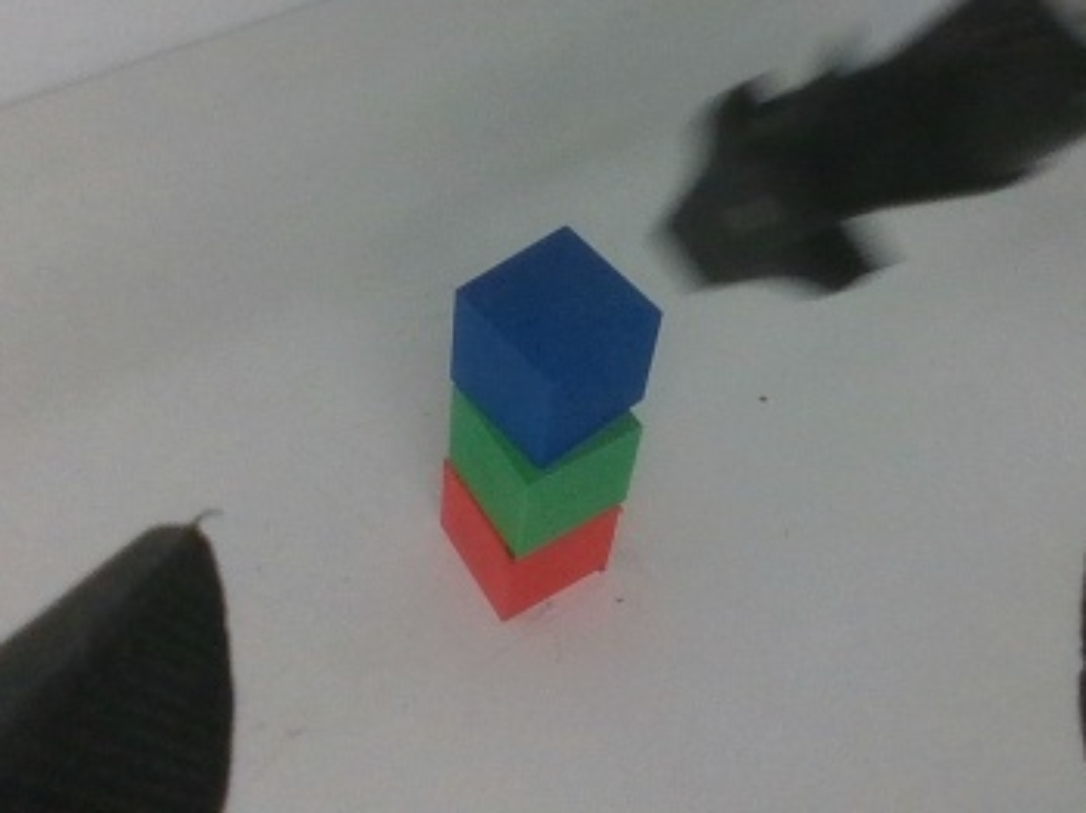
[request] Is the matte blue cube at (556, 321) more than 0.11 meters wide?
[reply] No.
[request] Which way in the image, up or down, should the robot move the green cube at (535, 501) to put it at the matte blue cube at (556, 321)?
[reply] up
